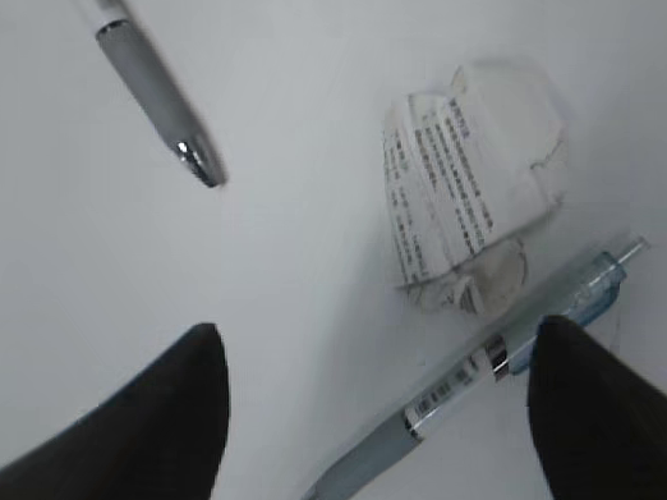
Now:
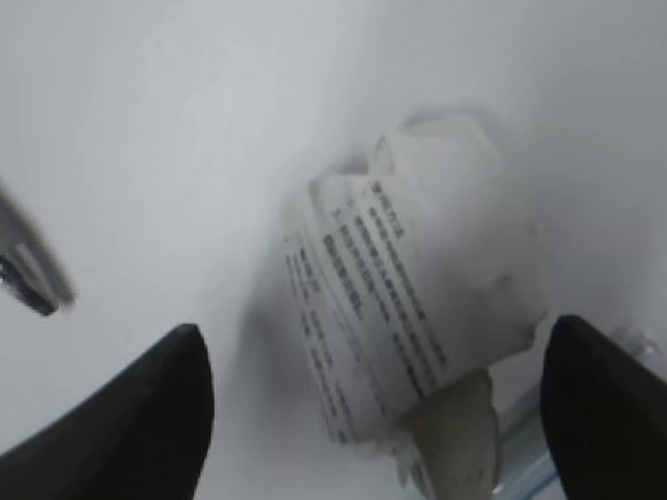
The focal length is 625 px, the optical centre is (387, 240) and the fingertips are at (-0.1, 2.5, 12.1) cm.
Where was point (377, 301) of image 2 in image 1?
[446, 183]
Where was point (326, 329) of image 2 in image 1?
[410, 198]
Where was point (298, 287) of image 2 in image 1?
[391, 172]
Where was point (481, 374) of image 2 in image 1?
[515, 238]
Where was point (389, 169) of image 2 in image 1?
[462, 89]
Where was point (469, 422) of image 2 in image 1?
[506, 262]
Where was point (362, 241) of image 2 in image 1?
[439, 140]
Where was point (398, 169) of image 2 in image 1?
[469, 89]
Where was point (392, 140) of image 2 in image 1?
[466, 69]
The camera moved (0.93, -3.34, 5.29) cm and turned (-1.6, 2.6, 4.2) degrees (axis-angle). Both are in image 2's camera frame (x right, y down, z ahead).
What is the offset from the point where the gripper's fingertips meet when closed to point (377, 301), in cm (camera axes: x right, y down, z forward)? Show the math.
Same point in image 1: (446, 183)
Lens distortion: small
With the camera's turn undone = (446, 183) rotated by (1.6, -2.6, -4.2) degrees = (413, 162)
Parallax in y = 162 - 301 = -139 px
Pixels from centre = 162 - 240 = -78 px
Depth = (focal length · move down - pixels from centre · move ahead) / parallax = (625 · (-3.34) - (-78) · 5.29) / (-139) = (-2087.5 - (-412.62)) / (-139) = -1674.88 / (-139) = 12.0 cm
Right of the camera = (x - centre x) · depth / focal length = (377 - 387) · 12.0 / 625 = -0.2 cm
Down from the camera = (y - centre y) · depth / focal length = (301 - 240) · 12.0 / 625 = 1.2 cm
Offset = (right, down, depth) - fingertips = (-0.2, 1.2, 12.0) - (-0.1, 2.5, 12.1) = (-0.1, -1.3, -0.1) cm
If I closed now, would that point be between the fingertips? maybe
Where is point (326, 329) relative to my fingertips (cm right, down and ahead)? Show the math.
Same point in image 1: (410, 198)
Lens distortion: small
With the camera's turn undone = (410, 198) rotated by (1.6, -2.6, -4.2) degrees = (378, 180)
Parallax in y = 180 - 329 = -149 px
Pixels from centre = 180 - 240 = -60 px
Depth = (focal length · move down - pixels from centre · move ahead) / parallax = (625 · (-3.34) - (-60) · 5.29) / (-149) = (-2087.5 - (-317.4)) / (-149) = -1770.1 / (-149) = 11.9 cm
Right of the camera = (x - centre x) · depth / focal length = (326 - 387) · 11.9 / 625 = -1.2 cm
Down from the camera = (y - centre y) · depth / focal length = (329 - 240) · 11.9 / 625 = 1.7 cm
Offset = (right, down, depth) - fingertips = (-1.2, 1.7, 11.9) - (-0.1, 2.5, 12.1) = (-1.1, -0.8, -0.2) cm
If I closed now, would that point be between the fingertips? yes
